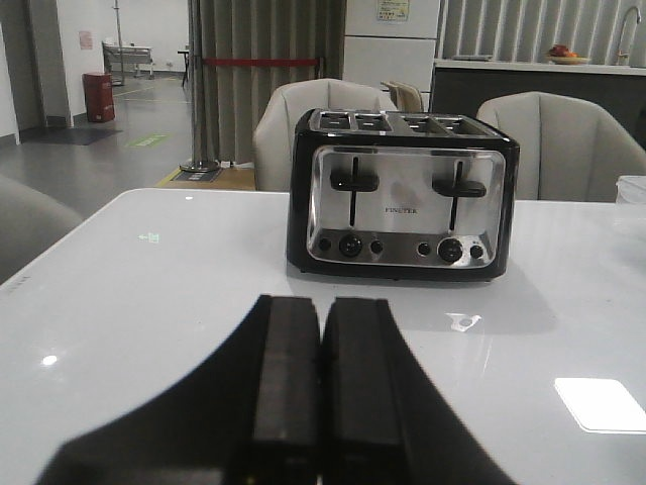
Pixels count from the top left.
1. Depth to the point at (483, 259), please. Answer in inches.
23.0 in
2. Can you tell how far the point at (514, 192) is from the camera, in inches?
22.5 in
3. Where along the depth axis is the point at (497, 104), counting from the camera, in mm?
1493 mm
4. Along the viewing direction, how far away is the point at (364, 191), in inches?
22.1 in
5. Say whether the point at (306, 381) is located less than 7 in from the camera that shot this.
Yep
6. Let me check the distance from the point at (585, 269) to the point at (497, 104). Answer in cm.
94.0 cm
